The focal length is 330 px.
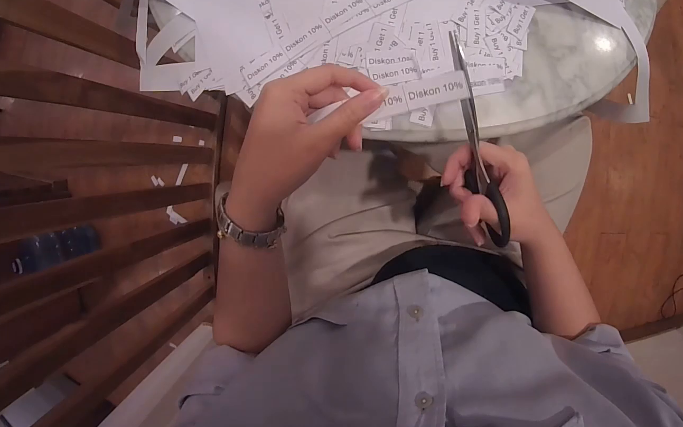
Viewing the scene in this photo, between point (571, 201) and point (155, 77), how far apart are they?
1.667 ft

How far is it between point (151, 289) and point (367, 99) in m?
0.730

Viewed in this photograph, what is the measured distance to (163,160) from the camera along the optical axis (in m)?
1.151

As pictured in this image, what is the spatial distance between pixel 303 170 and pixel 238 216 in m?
0.052

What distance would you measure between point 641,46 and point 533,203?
0.771 feet

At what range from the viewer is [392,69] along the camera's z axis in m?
0.236

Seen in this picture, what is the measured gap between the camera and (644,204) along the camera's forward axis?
33.56 inches

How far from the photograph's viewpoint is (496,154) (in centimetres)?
20.7

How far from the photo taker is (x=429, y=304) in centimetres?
24.7

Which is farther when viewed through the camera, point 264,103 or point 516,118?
point 516,118

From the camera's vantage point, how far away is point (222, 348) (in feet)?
0.847

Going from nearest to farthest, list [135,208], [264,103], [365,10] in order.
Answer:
[264,103], [365,10], [135,208]

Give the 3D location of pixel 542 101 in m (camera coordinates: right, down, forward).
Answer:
(0.169, -0.093, 0.225)

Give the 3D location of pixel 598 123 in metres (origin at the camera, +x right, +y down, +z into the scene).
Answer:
(0.871, -0.290, 0.824)

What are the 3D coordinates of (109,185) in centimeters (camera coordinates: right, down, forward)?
(-103.7, -8.9, 117.1)

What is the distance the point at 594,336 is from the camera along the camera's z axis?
223 mm

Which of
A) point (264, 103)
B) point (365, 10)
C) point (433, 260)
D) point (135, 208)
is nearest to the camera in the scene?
point (264, 103)

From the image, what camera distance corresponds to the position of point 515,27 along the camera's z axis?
216 millimetres

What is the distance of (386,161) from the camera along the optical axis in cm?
40.4

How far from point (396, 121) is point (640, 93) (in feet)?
1.010

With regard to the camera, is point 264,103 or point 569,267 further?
point 569,267

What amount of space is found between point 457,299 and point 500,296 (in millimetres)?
65
